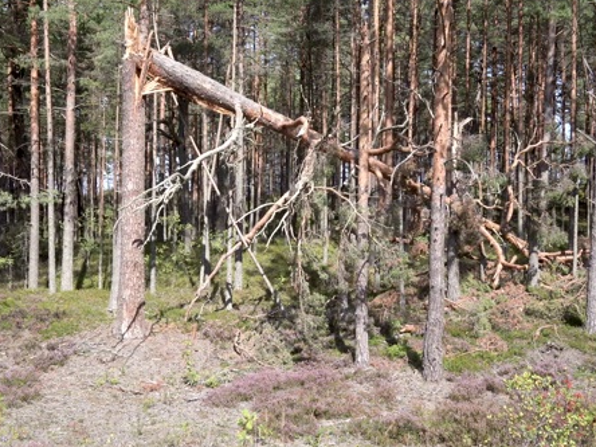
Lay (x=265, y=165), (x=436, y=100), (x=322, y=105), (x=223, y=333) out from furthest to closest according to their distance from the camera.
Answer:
(x=265, y=165) > (x=322, y=105) > (x=223, y=333) > (x=436, y=100)

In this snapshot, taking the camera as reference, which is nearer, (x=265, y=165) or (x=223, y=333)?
(x=223, y=333)

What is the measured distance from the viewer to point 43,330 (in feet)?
53.1

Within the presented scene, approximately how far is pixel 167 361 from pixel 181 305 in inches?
205

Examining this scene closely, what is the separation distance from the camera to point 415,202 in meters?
17.1

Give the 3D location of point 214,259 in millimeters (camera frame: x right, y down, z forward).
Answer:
(-3809, 1644, 26332)

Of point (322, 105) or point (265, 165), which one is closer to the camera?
point (322, 105)

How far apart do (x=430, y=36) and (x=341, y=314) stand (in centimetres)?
1677

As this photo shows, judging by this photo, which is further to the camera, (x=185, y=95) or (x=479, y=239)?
(x=479, y=239)

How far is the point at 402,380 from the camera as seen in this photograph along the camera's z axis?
12101 millimetres

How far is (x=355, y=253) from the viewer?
12.7 meters

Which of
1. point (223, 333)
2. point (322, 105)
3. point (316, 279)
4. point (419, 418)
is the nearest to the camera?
point (419, 418)

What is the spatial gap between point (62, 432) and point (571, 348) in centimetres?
1114

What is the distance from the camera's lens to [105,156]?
102 feet

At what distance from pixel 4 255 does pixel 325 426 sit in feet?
66.1

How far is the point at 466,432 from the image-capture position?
8.69 meters

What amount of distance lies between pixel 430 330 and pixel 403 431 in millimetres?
3516

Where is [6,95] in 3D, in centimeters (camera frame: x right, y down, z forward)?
(-1623, -709, 3176)

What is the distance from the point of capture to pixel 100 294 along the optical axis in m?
20.8

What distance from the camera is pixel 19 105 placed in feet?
83.7

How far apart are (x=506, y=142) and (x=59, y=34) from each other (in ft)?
58.7

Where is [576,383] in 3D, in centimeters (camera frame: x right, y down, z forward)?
(551, 316, 1183)

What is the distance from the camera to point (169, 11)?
2112 cm
